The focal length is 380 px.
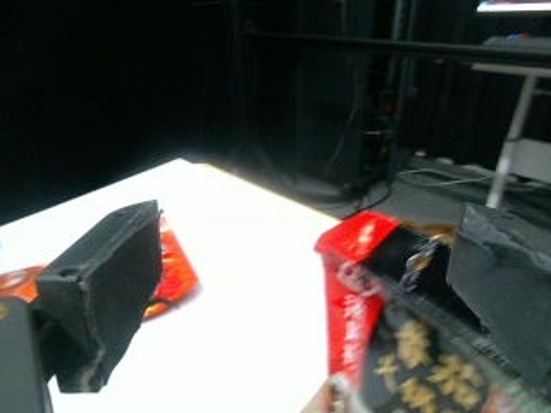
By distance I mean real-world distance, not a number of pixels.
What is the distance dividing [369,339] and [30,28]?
1.23 metres

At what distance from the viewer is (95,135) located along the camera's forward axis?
126.2 cm

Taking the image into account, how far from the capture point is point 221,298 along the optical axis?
1.458ft

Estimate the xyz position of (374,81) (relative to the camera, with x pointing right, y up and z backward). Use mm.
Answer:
(499, 630, -1894)

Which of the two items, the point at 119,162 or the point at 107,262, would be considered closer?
the point at 107,262

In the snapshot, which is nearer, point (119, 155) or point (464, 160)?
point (119, 155)

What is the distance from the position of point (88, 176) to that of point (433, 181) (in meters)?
1.67

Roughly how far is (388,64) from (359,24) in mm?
686

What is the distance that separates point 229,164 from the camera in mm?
1787

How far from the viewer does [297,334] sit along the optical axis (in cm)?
39.6

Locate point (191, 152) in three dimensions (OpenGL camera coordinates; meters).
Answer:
(-0.367, 0.238, -1.638)

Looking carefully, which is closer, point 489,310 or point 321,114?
point 489,310

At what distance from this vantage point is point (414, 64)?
149.7 cm

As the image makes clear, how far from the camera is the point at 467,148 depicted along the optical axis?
2.10m

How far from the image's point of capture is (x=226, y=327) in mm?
405

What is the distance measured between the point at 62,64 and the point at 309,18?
863mm

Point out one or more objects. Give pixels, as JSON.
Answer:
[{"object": "dark packet", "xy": [410, 362]}]

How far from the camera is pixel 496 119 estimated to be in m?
1.93
